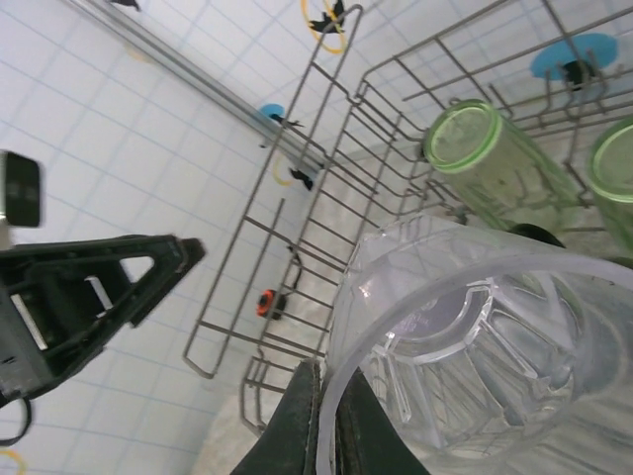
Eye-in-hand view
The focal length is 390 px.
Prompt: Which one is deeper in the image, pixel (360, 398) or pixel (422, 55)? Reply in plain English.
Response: Pixel (422, 55) is farther.

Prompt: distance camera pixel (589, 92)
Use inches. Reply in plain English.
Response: That's 17.4 in.

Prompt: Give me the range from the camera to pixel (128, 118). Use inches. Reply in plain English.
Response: Looks like 28.0 in.

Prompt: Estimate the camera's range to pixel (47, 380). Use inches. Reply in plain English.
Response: I'd estimate 6.6 in.

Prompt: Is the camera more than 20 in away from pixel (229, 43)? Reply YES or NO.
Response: YES

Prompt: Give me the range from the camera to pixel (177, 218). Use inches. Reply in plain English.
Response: Looks like 30.1 in.

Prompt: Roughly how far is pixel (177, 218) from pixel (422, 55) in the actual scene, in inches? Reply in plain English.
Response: The distance is about 20.8 in.

